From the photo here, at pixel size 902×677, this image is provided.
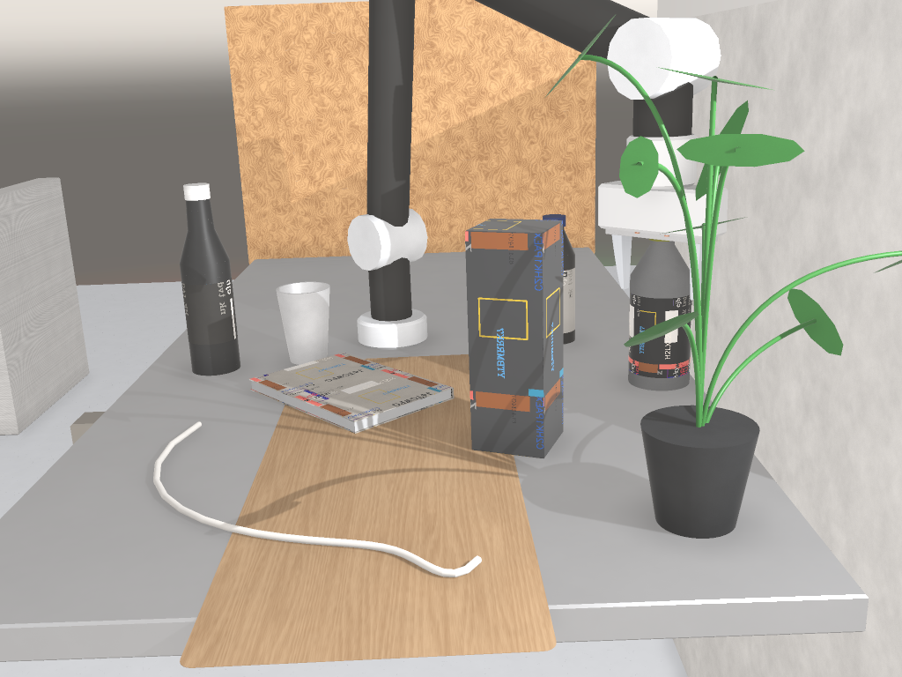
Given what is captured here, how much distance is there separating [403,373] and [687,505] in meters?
0.456

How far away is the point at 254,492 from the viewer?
0.828 meters

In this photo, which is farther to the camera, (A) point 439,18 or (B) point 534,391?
(A) point 439,18

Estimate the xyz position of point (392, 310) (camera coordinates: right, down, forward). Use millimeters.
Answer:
(-77, -37, 1234)

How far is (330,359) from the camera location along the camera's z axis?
45.47 inches

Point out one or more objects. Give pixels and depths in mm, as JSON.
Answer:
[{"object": "cup", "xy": [305, 319], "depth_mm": 1158}, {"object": "bottle", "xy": [207, 290], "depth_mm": 1124}]

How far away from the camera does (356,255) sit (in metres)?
1.227

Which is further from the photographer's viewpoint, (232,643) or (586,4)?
(586,4)

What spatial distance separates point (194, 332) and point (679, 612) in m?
0.715

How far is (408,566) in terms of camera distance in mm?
695

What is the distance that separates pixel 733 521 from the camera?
2.378ft

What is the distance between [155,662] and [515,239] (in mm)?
1498

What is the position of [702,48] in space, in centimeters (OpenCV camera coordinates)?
(22.9, -26.3, 85.0)

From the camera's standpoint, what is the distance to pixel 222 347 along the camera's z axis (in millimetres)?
1149

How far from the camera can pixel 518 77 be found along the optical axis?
176.8 cm

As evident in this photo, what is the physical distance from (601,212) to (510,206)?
910mm

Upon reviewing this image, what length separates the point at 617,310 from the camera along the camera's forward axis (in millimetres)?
1383

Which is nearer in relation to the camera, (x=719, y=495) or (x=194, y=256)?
(x=719, y=495)
